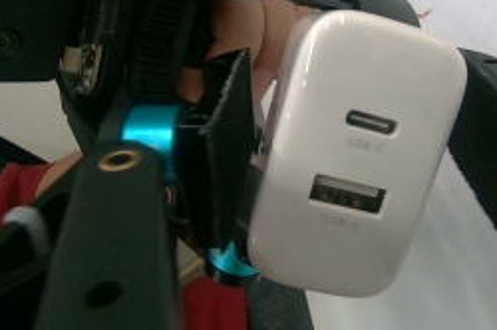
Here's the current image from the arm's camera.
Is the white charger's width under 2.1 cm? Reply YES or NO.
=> NO
